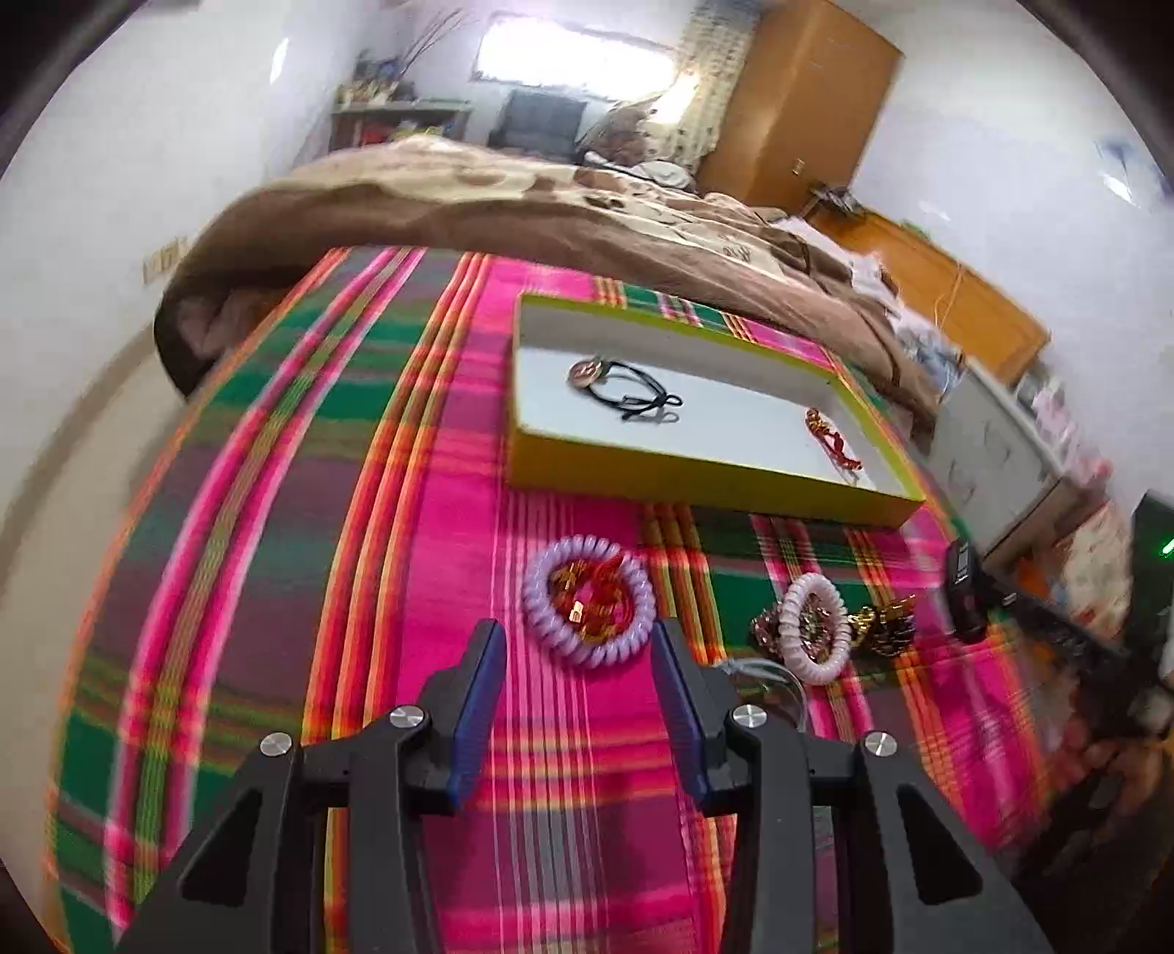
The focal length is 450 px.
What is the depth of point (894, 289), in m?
1.336
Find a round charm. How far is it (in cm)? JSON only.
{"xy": [588, 601], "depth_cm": 16.9}
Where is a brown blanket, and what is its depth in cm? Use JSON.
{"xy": [422, 190], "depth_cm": 64.7}
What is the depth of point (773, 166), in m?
1.599
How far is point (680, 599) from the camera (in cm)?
18.9
